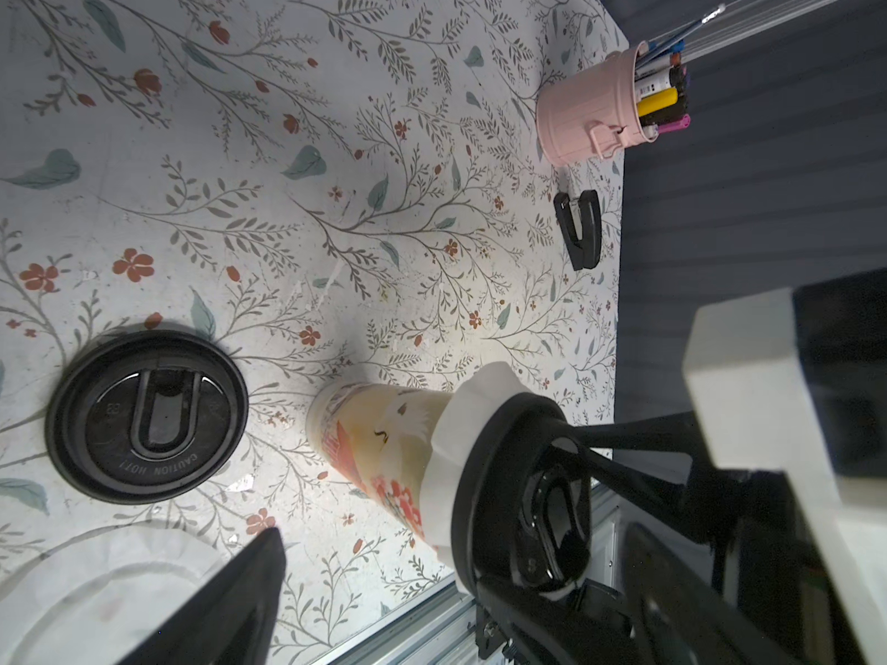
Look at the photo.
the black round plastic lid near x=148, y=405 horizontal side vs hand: left
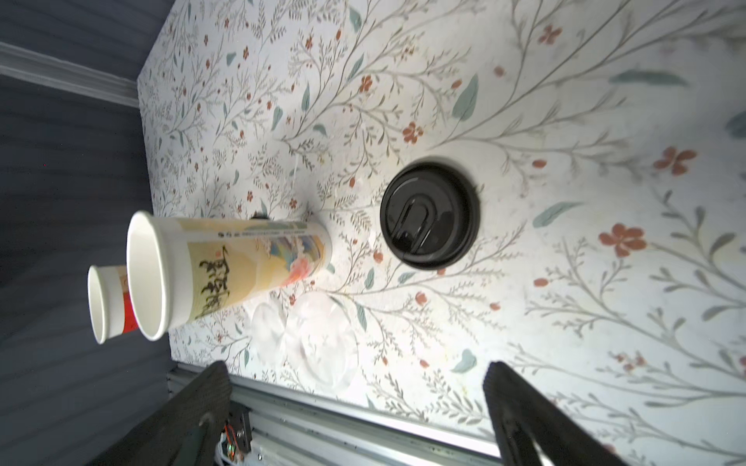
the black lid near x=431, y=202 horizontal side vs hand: right
